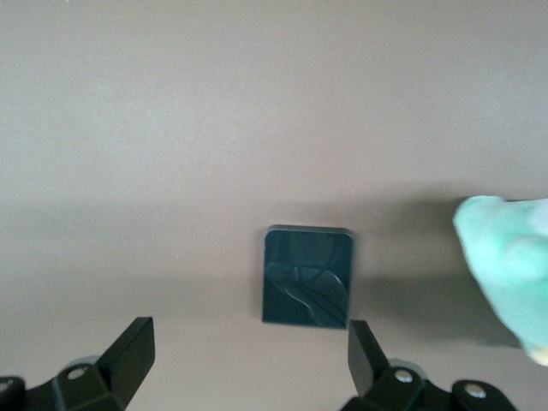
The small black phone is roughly 7.2 cm across.
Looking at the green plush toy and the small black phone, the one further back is the small black phone.
